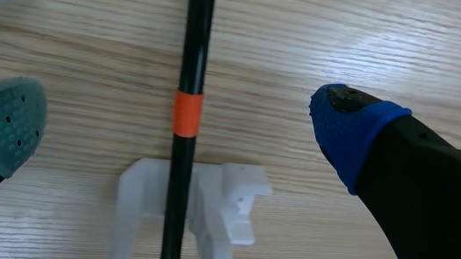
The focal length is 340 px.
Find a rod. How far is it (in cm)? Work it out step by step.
Position in the image: (196, 49)
Endpoints: (181, 69), (204, 72)
Size in pixels = √((204 - 181)² + (72 - 69)²) = 23 px
Physical size ≈ 1.0 cm
Depth = focal length · physical size / size in pixels = 340 · 1.0 / 23 = 14.8 cm
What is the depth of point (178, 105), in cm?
15.7
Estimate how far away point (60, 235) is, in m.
0.214
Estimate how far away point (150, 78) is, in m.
0.176
